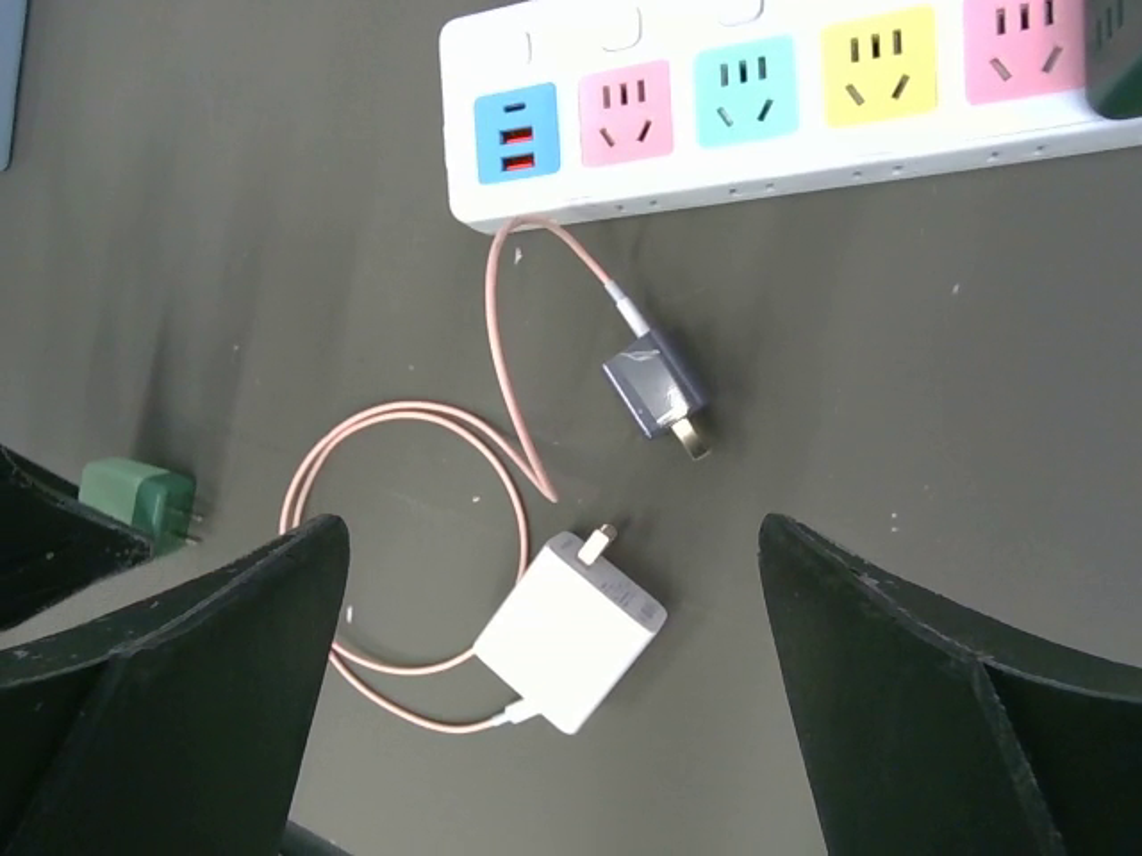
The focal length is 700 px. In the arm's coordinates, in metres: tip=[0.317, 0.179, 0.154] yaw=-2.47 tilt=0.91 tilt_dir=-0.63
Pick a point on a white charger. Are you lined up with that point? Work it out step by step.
White charger: at (571, 633)
Where the gripper would land if it went straight down: (667, 481)
Offset right in the picture ~ -0.031 m
Offset up in the picture ~ -0.057 m
Picture right, in the arm's axes = (cos(yaw), sin(yaw)) = (cos(-2.47), sin(-2.47)) = (-0.783, -0.622)
Picture up, in the arm's axes = (-sin(yaw), cos(yaw)) = (0.622, -0.783)
Move = offset right * picture right + offset up * picture up = -0.031 * (-0.783, -0.622) + (-0.057) * (0.622, -0.783) = (-0.011, 0.064) m
Goal = tip + move = (0.317, 0.179) + (-0.011, 0.064) = (0.306, 0.243) m
Distance to move = sqrt((-0.011)**2 + 0.064**2) = 0.065 m
Lined up (within 0.02 m)? 0.065 >= 0.02, so no
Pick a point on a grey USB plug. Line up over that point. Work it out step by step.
Grey USB plug: at (652, 391)
Where the gripper would land if it went straight down: (667, 481)
Offset right in the picture ~ -0.001 m
Offset up in the picture ~ 0.035 m
Picture right, in the arm's axes = (cos(yaw), sin(yaw)) = (cos(-2.47), sin(-2.47)) = (-0.783, -0.622)
Picture up, in the arm's axes = (-sin(yaw), cos(yaw)) = (0.622, -0.783)
Move = offset right * picture right + offset up * picture up = -0.001 * (-0.783, -0.622) + 0.035 * (0.622, -0.783) = (0.023, -0.027) m
Goal = tip + move = (0.317, 0.179) + (0.023, -0.027) = (0.340, 0.152) m
Distance to move = sqrt(0.023**2 + (-0.027)**2) = 0.035 m
Lined up before the move (within 0.02 m)? 0.035 >= 0.02, so no
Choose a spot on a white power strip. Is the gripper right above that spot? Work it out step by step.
White power strip: at (748, 98)
Where the gripper would land if it went straight down: (667, 481)
Offset right in the picture ~ 0.032 m
Offset up in the picture ~ 0.134 m
Picture right, in the arm's axes = (cos(yaw), sin(yaw)) = (cos(-2.47), sin(-2.47)) = (-0.783, -0.622)
Picture up, in the arm's axes = (-sin(yaw), cos(yaw)) = (0.622, -0.783)
Move = offset right * picture right + offset up * picture up = 0.032 * (-0.783, -0.622) + 0.134 * (0.622, -0.783) = (0.058, -0.125) m
Goal = tip + move = (0.317, 0.179) + (0.058, -0.125) = (0.375, 0.054) m
Distance to move = sqrt(0.058**2 + (-0.125)**2) = 0.138 m
Lined up (within 0.02 m)? 0.138 >= 0.02, so no
